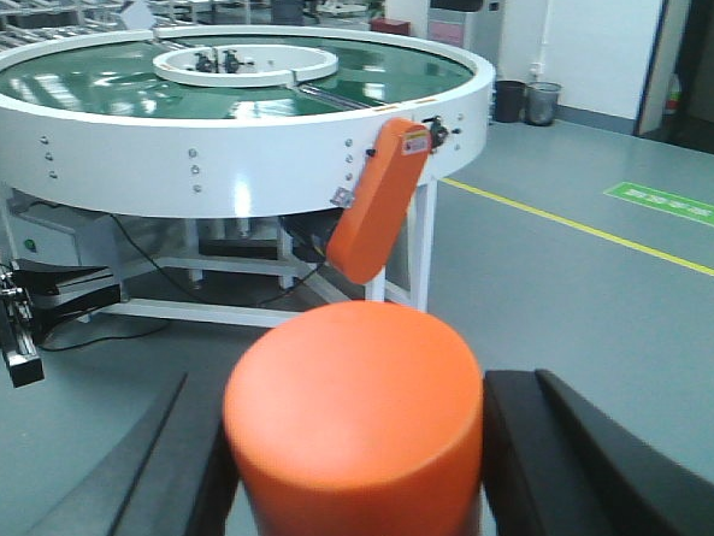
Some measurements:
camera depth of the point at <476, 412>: 8.9 cm.
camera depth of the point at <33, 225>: 171.8 cm.
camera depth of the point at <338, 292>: 196.1 cm.
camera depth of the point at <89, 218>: 173.0 cm.
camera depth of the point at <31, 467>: 154.7 cm.
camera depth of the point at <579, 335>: 208.1 cm.
